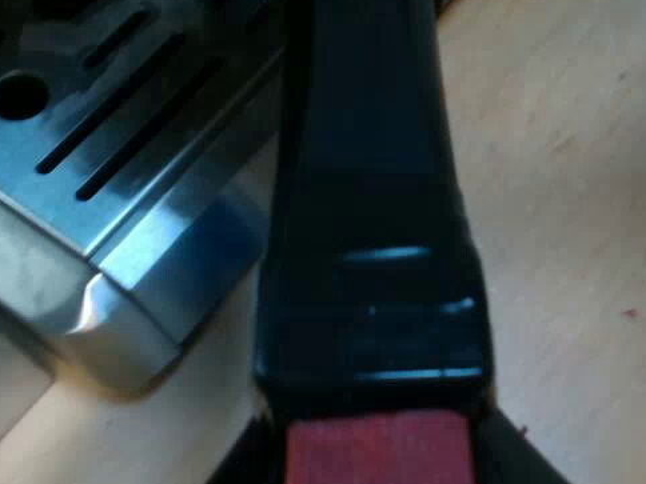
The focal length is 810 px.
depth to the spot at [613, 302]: 28.0 centimetres.
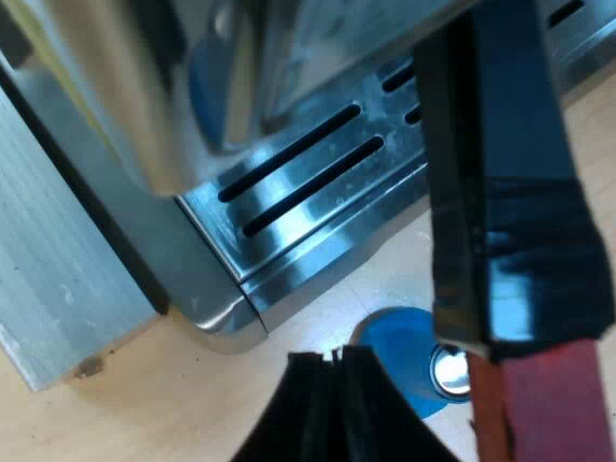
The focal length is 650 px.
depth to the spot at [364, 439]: 8.4 centimetres.
